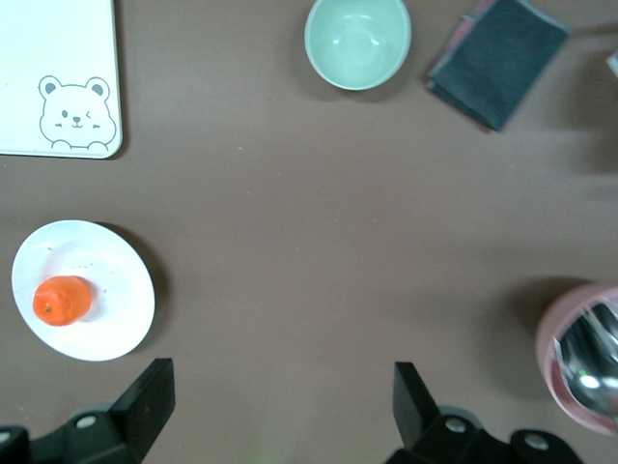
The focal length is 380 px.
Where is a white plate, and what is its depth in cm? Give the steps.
Location: (82, 248)
Endpoints: (29, 236), (137, 344)
Apparent size = √((137 − 29)² + (344 − 236)²) = 153 px
Real size ≈ 22.6 cm
Depth = focal length × real size / apparent size = 380 × 22.6 / 153 = 56.1 cm
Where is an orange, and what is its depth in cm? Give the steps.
Location: (63, 299)
Endpoints: (62, 275), (62, 325)
Apparent size = 325 − 275 = 50 px
Real size ≈ 7.3 cm
Depth = focal length × real size / apparent size = 380 × 7.3 / 50 = 55.5 cm
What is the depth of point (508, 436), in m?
0.589
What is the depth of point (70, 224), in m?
0.542
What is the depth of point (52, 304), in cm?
54.0
